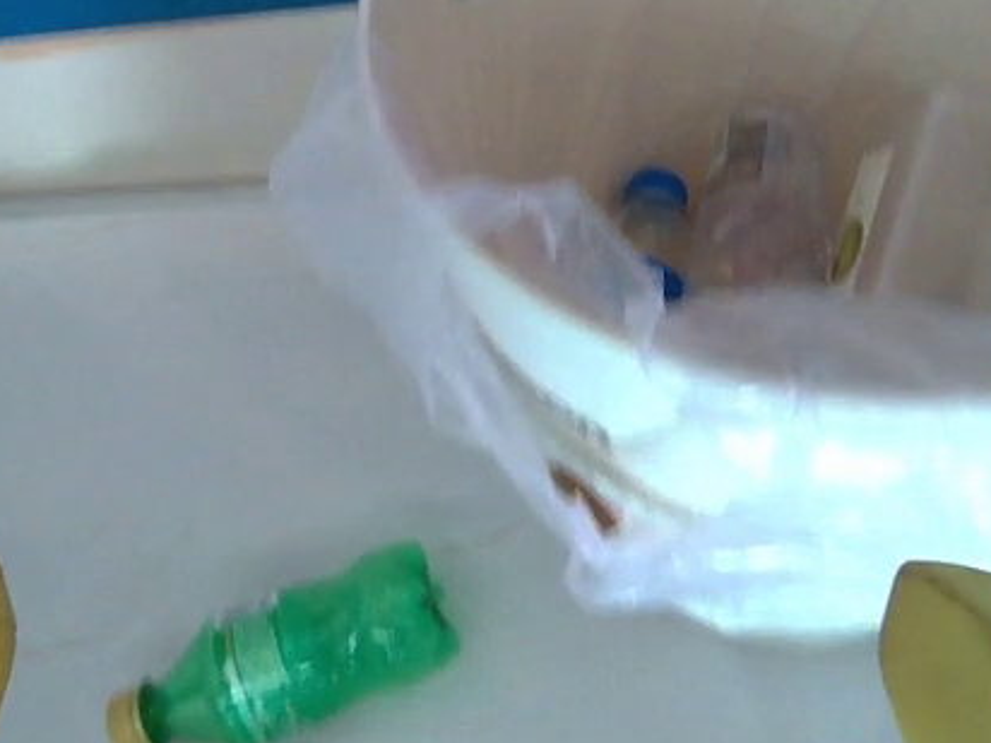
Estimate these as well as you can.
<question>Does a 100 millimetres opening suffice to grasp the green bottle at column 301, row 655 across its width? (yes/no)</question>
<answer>yes</answer>
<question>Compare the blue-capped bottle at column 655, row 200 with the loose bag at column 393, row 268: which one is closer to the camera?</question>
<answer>The loose bag, it seems.</answer>
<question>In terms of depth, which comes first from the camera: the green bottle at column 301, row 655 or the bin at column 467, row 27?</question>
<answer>Pretty sure it's the bin.</answer>
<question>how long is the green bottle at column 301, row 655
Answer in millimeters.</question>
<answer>160 millimetres.</answer>
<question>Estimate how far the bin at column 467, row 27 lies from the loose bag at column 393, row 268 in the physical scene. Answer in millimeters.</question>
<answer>roughly 118 millimetres</answer>
